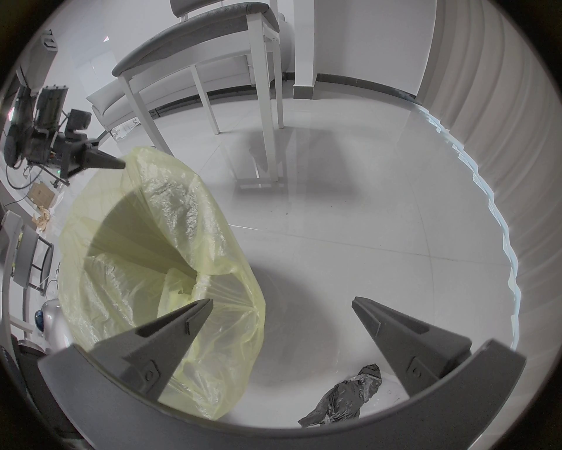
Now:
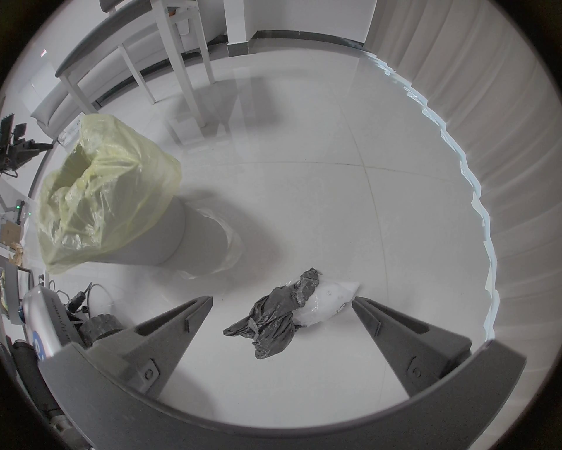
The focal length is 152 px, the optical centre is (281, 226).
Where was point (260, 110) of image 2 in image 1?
[335, 174]
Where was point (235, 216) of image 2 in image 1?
[308, 302]
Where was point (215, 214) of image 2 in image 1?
[287, 294]
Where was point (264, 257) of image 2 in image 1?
[332, 348]
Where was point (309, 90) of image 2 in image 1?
[379, 155]
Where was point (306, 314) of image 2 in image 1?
[366, 406]
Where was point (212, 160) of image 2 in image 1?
[286, 228]
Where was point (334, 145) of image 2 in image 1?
[406, 230]
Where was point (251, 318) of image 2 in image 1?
[327, 415]
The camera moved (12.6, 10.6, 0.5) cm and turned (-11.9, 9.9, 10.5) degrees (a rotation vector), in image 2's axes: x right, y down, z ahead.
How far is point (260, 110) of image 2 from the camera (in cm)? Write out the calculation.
In image 1: (335, 174)
Lens distortion: too large to triangulate
Estimated depth: about 44.0 cm
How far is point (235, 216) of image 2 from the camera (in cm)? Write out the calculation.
In image 1: (308, 302)
Lens distortion: too large to triangulate
Estimated depth: about 32.5 cm
